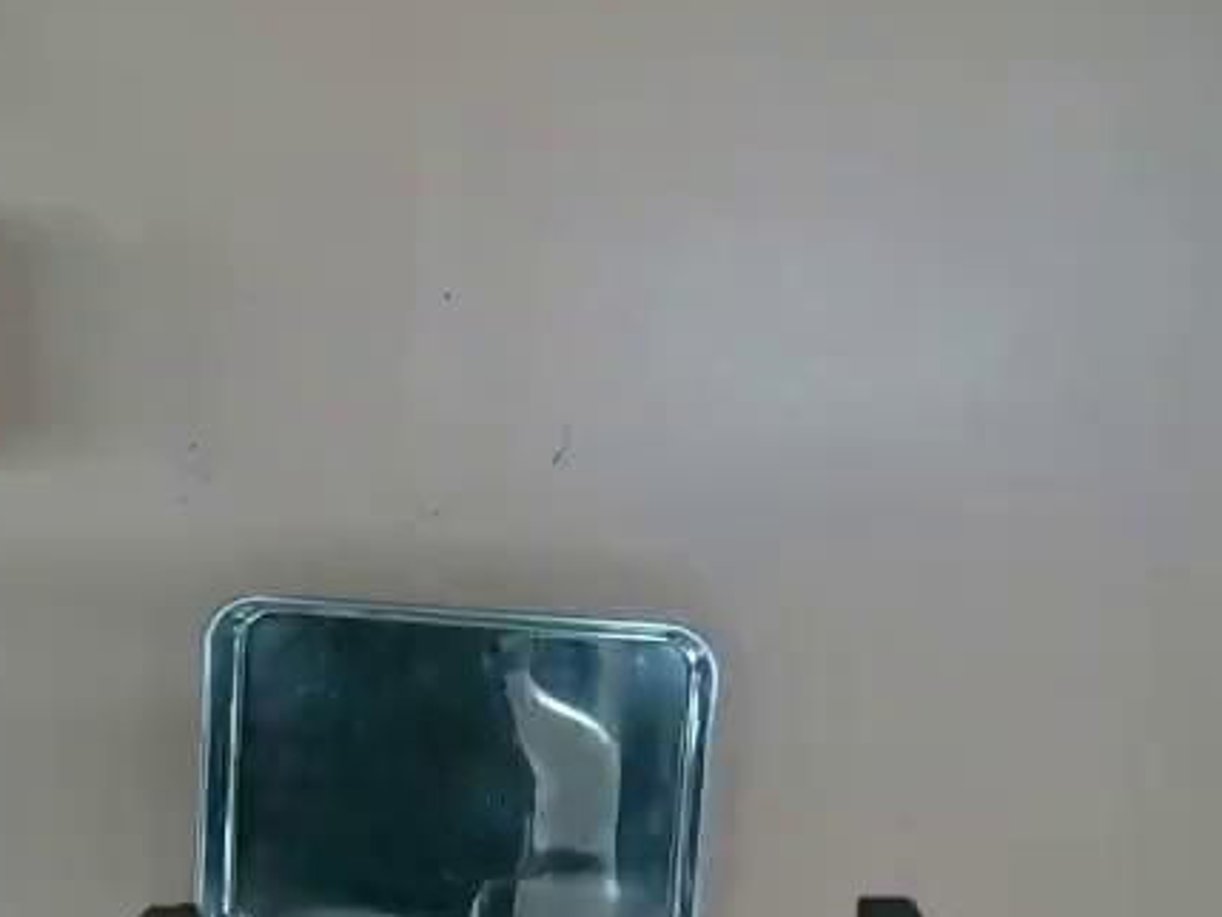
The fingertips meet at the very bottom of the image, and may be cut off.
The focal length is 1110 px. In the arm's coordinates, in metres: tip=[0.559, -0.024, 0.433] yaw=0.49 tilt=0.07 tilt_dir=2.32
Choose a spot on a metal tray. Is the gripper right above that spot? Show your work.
Metal tray: at (457, 793)
Spot straight below the gripper: (603, 583)
Offset right in the image ~ -0.078 m
Offset up in the image ~ -0.109 m
Image right, in the arm's axes = (cos(yaw), sin(yaw)) = (cos(0.49), sin(0.49)) = (0.882, 0.471)
Image up, in the arm's axes = (-sin(yaw), cos(yaw)) = (-0.471, 0.882)
Move = offset right * image right + offset up * image up = -0.078 * (0.882, 0.471) + (-0.109) * (-0.471, 0.882) = (-0.017, -0.133) m
Goal = tip + move = (0.559, -0.024) + (-0.017, -0.133) = (0.542, -0.157) m
Distance to move = sqrt((-0.017)**2 + (-0.133)**2) = 0.134 m
Lined up (within 0.02 m)? 0.134 >= 0.02, so no
